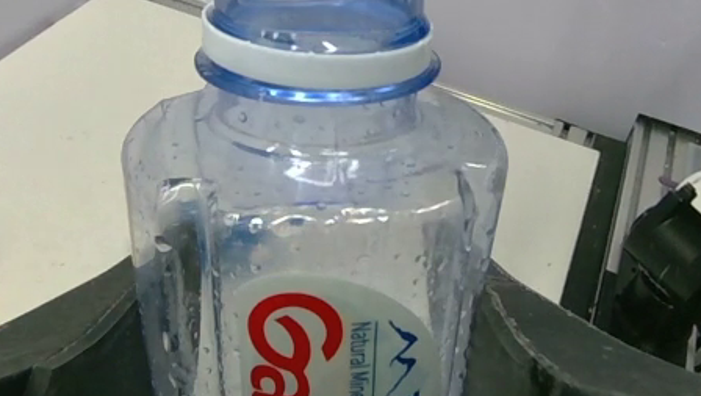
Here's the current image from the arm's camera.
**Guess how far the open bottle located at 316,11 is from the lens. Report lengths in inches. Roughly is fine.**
3 inches

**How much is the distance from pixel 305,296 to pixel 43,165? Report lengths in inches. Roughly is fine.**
28 inches

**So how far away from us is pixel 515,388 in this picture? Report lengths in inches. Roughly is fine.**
3 inches

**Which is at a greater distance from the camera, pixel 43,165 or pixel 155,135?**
pixel 43,165

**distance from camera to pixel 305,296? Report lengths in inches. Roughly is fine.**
3 inches

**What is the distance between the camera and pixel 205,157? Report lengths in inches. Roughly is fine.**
3 inches

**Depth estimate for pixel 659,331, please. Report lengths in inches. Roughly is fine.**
23 inches

